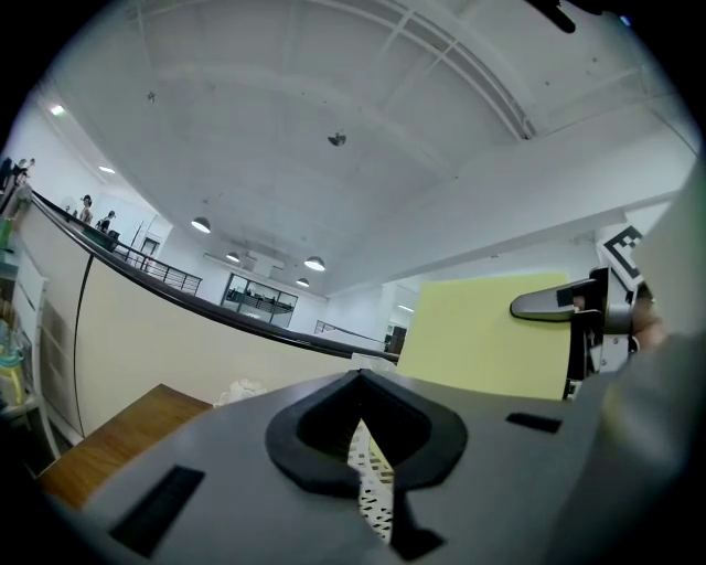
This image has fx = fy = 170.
> Depth estimate for the point near (484,331), please.
0.19 m
> Measure how much further back point (468,274) is relative to point (209,355).
2.98 m
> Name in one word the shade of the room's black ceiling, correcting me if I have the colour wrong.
White
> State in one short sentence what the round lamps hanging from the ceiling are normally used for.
They are used to light up the room.
> The point near (484,331) is how far from point (468,274)?
3.95 m
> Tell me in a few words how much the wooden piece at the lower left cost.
Can't tell from the photo.
